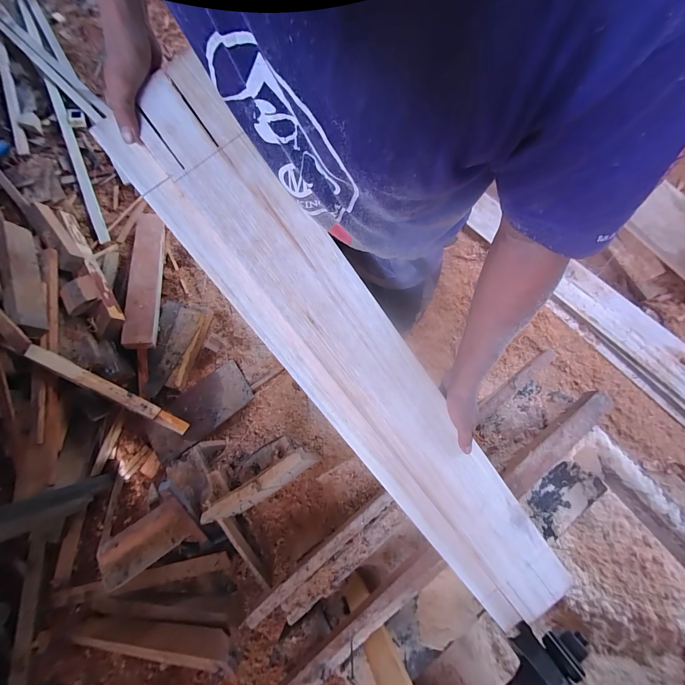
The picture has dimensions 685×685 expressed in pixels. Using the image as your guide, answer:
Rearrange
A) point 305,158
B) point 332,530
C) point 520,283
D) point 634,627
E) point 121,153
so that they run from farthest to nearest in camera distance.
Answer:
point 634,627 > point 332,530 > point 121,153 > point 520,283 > point 305,158

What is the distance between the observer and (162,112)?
14.89 inches

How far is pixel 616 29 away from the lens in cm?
10.8

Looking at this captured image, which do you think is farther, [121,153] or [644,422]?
[644,422]

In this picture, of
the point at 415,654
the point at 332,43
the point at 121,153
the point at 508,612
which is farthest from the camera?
the point at 415,654

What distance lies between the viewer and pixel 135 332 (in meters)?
1.182

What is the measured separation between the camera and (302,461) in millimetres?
783

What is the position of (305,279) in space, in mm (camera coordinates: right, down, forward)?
(-55, -92, 430)

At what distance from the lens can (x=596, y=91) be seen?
4.94 inches

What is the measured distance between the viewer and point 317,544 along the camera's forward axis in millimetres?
835

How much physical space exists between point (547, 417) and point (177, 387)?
1279 mm

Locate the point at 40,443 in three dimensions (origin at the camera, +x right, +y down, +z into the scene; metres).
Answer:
(-1.060, 0.356, 1.030)

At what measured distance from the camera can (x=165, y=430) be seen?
1153 millimetres

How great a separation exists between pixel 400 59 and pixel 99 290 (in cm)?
147.7

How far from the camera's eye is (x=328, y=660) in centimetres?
59.8

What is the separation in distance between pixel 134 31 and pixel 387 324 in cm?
47.1

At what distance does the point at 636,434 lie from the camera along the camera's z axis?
110.1 centimetres

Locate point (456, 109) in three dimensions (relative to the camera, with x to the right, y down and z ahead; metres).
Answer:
(0.060, -0.122, 0.155)

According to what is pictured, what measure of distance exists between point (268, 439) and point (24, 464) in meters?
0.817

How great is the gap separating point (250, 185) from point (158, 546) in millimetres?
954

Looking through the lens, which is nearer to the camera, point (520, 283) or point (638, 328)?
point (520, 283)

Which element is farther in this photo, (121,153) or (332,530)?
(332,530)

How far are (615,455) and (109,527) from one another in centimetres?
162.4
